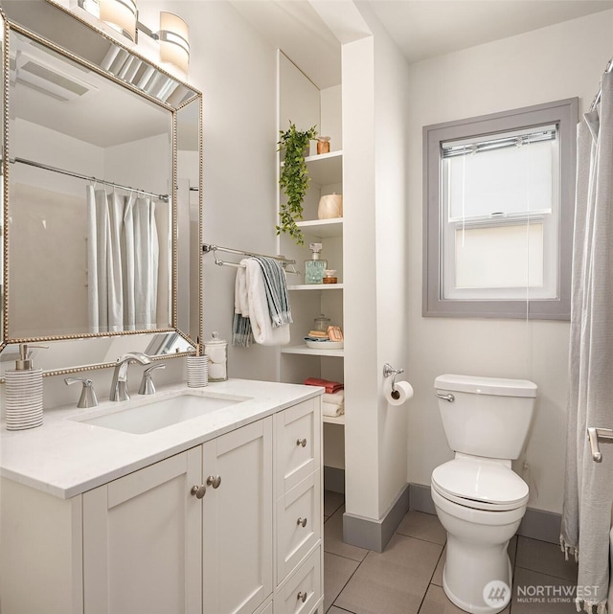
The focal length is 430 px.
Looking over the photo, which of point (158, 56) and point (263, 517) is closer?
point (263, 517)

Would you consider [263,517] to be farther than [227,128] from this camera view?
No

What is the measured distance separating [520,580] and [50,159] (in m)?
2.38

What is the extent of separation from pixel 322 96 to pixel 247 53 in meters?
0.82

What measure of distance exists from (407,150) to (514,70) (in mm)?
652

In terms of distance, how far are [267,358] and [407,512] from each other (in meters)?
1.20

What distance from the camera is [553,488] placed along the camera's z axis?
7.07ft

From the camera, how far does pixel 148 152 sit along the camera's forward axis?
5.10 feet

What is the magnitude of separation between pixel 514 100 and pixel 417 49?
1.95ft

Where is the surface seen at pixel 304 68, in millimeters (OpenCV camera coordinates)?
(-15, -1449, 2596)

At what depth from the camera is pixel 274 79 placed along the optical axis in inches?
93.4

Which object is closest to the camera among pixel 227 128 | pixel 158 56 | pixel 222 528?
pixel 222 528

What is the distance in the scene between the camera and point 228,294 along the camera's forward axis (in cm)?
199

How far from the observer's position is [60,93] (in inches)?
50.1

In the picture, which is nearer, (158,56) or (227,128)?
(158,56)

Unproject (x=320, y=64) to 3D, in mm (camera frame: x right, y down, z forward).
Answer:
(83, -1448, 2553)

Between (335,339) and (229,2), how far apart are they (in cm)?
171

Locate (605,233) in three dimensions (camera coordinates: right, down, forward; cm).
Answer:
(105, -26, 149)

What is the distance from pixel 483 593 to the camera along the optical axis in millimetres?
1658

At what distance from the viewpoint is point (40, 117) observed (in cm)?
122

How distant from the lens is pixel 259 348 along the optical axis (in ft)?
7.23

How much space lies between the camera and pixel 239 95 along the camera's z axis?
2.09 meters

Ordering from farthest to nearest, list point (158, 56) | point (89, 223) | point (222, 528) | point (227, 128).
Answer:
point (227, 128) → point (158, 56) → point (89, 223) → point (222, 528)
